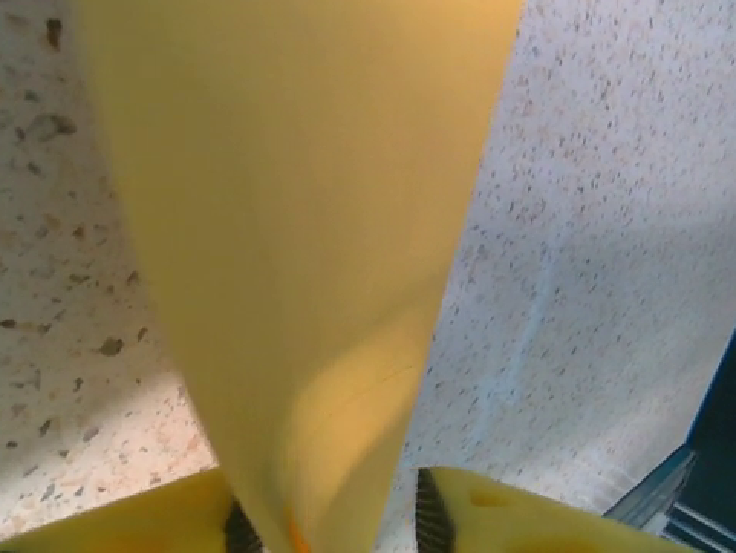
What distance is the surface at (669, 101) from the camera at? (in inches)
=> About 9.0 inches.
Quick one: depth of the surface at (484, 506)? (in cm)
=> About 7.5 centimeters.
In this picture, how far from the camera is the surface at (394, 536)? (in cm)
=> About 19.7 centimeters.
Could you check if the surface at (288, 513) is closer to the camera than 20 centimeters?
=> Yes.
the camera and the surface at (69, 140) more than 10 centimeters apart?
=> No.
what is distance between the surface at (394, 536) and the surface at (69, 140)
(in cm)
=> About 16.6 centimeters.
